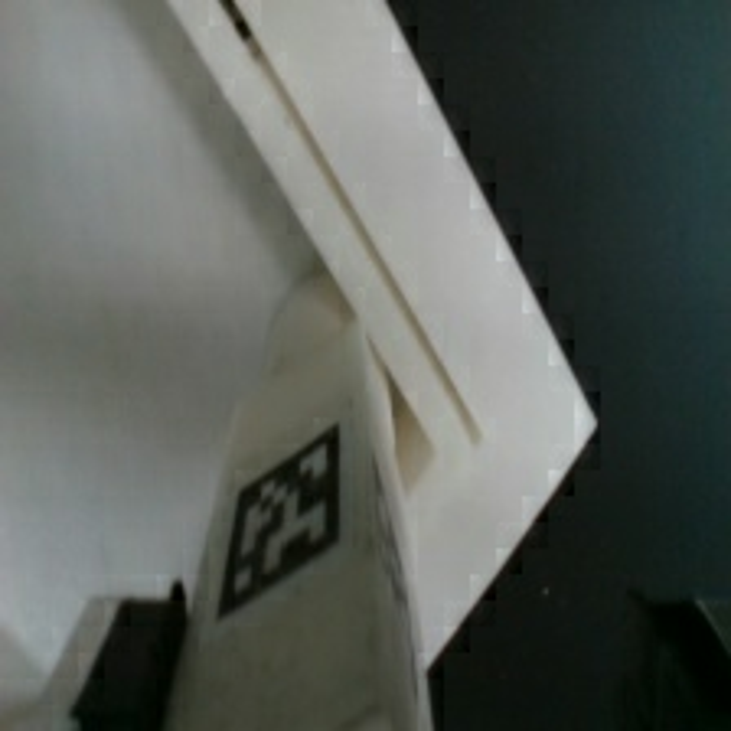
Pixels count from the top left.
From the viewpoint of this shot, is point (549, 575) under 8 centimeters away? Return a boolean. False
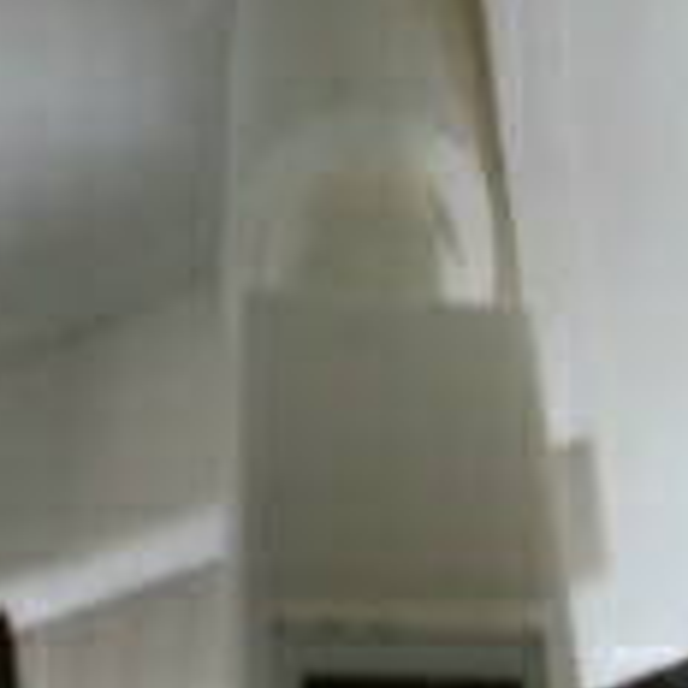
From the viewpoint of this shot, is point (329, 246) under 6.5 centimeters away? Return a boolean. False
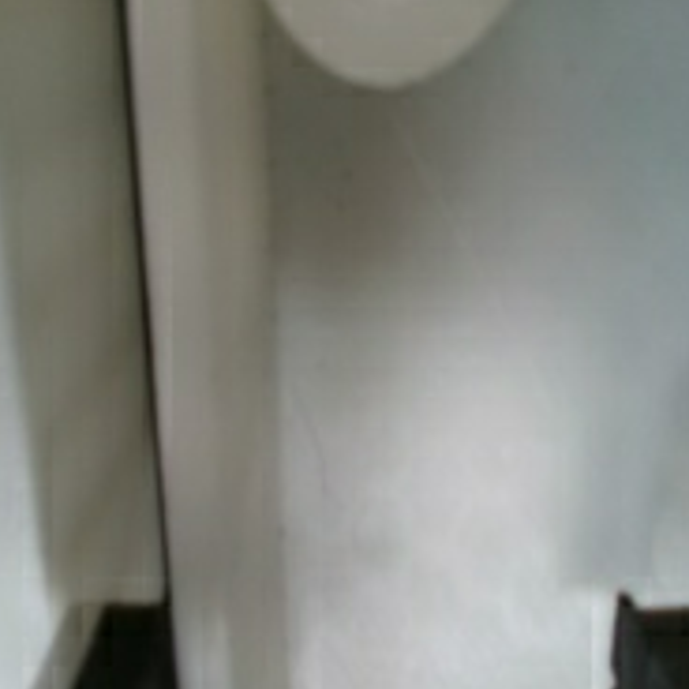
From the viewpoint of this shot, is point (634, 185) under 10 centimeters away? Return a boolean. True
